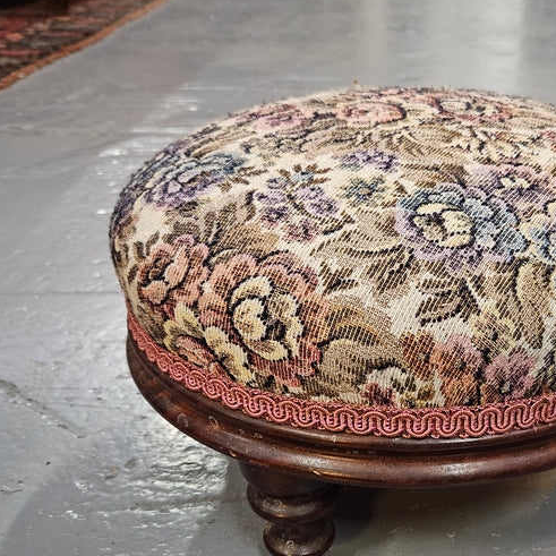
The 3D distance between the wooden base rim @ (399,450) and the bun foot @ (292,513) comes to 0.086 m.
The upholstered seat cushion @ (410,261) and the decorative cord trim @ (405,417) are 0.079 m apart.
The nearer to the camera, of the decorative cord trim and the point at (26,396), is the decorative cord trim.
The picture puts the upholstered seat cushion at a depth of 0.627 m.
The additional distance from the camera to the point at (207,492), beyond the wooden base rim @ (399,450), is 0.153 m.
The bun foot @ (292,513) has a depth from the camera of 0.701 m.
